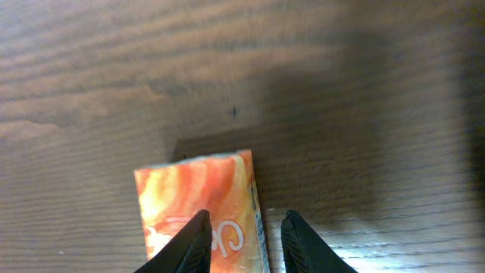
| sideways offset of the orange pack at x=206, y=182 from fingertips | left by 1.4 cm |
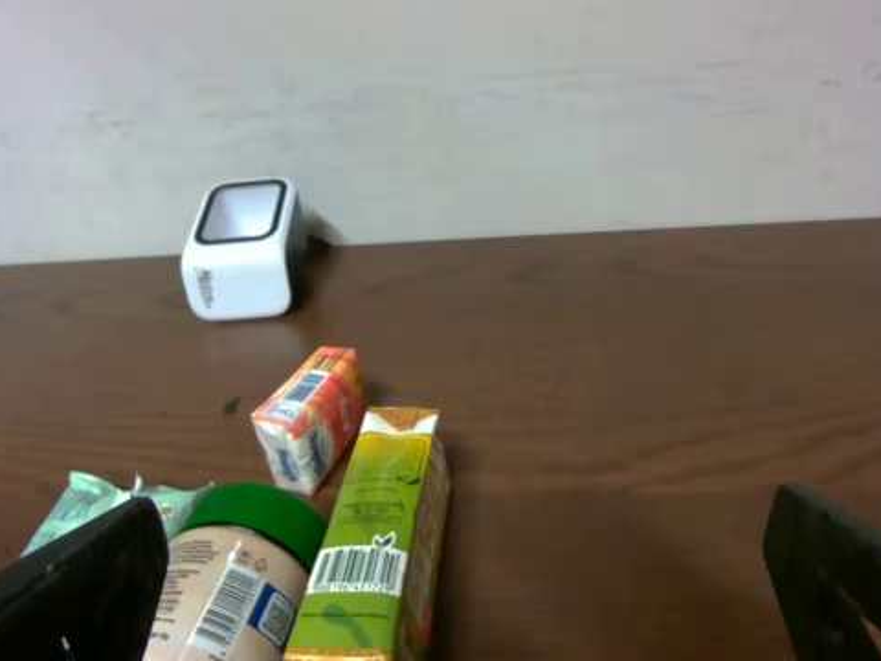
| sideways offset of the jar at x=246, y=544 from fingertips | left by 7.9 cm |
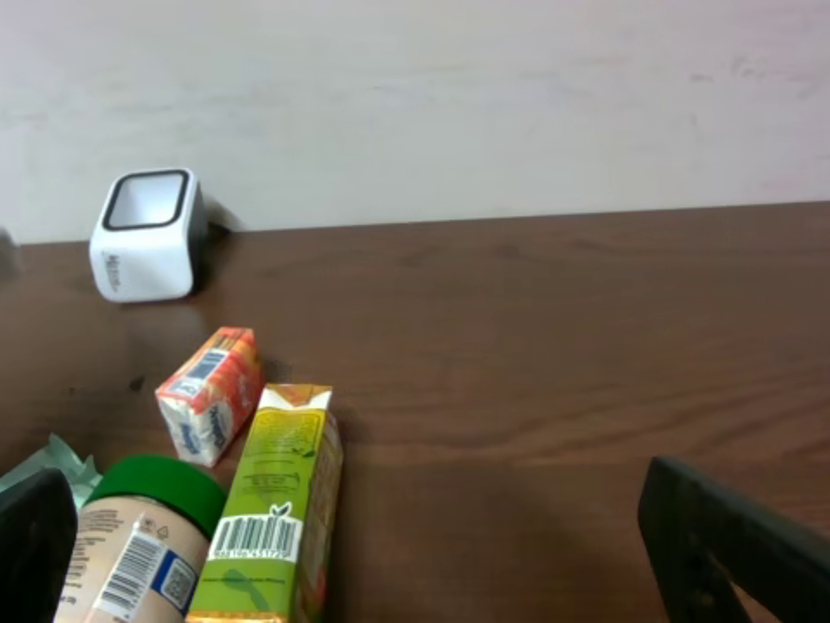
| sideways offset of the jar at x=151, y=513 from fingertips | left by 7.9 cm |
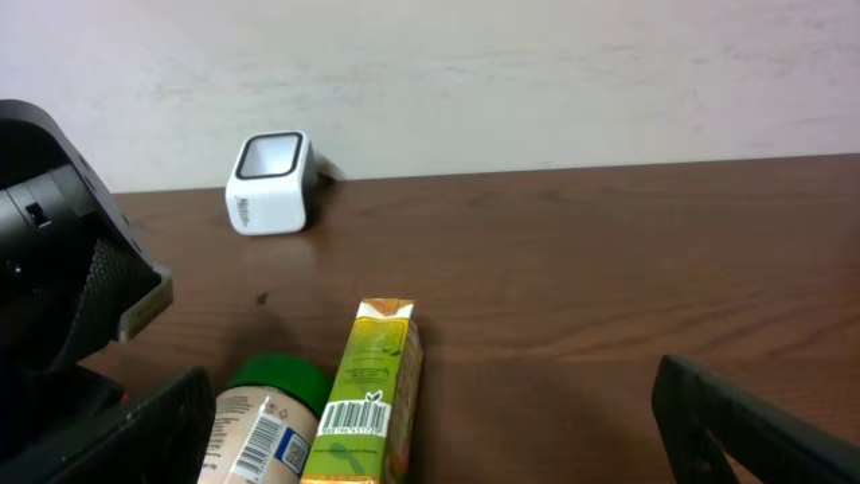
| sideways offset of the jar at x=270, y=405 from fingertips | left by 8.0 cm |
